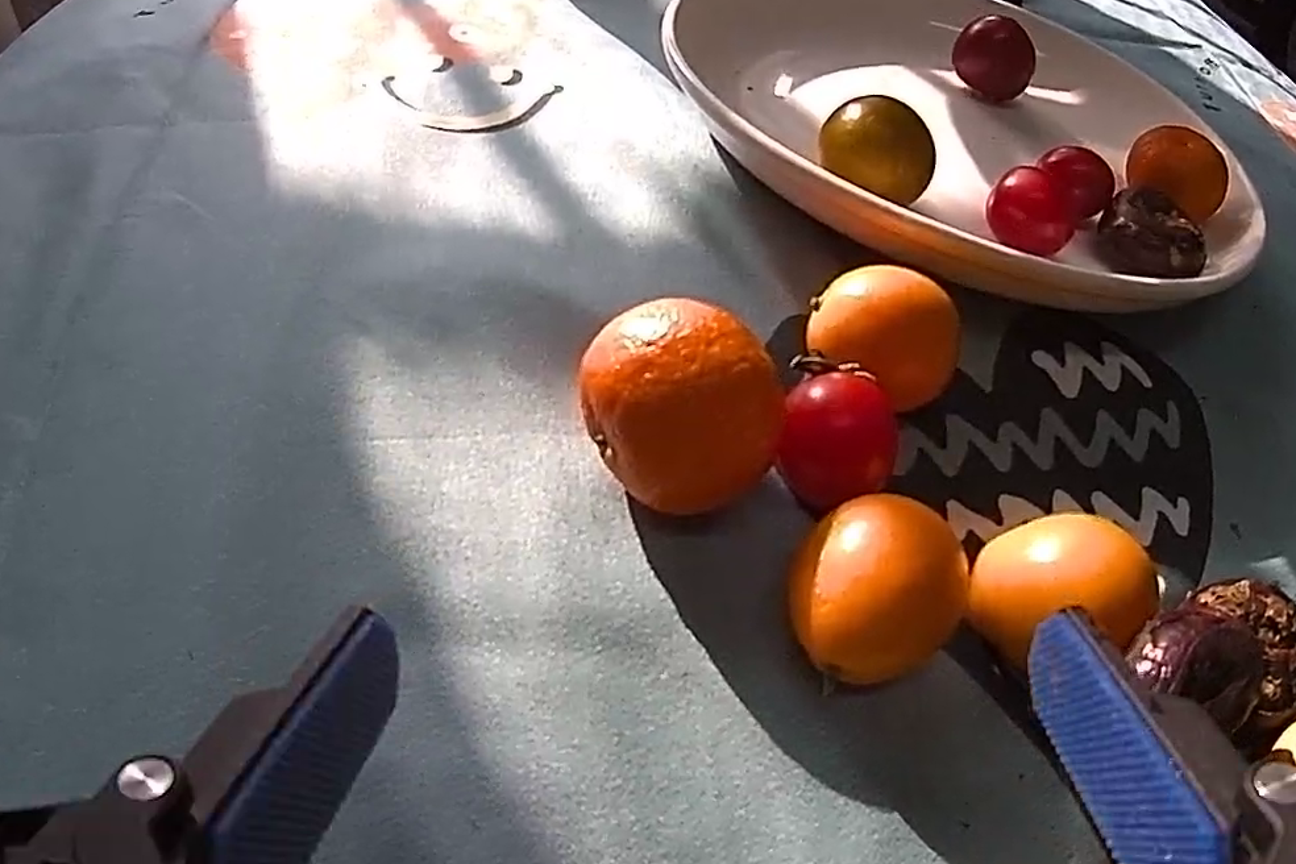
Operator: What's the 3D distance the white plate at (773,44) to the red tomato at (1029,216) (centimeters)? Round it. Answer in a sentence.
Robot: The distance of the white plate at (773,44) from the red tomato at (1029,216) is about 16 centimeters.
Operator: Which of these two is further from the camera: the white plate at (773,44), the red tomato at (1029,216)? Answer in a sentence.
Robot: In this photo, of the white plate at (773,44) and the red tomato at (1029,216), the more distant one is the white plate.
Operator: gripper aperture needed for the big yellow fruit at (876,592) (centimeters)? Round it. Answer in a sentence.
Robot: The big yellow fruit at (876,592) is approximately 4 centimeters in width.
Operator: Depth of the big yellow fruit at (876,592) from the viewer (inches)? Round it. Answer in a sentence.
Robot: The big yellow fruit at (876,592) has a depth from the camera of 6 inches.
